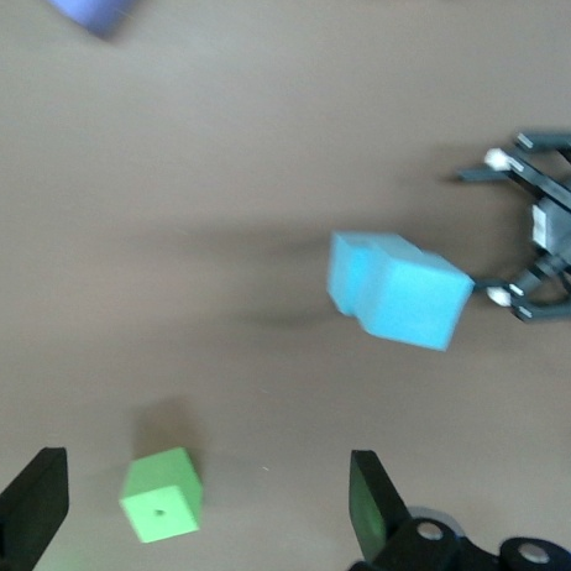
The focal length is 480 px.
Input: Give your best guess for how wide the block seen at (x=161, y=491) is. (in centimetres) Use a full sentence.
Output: A grasp on the block seen at (x=161, y=491) requires a jaw opening of about 8.4 cm.
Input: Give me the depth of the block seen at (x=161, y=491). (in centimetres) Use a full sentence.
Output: Measured from the camera, the block seen at (x=161, y=491) is 46.6 cm away.
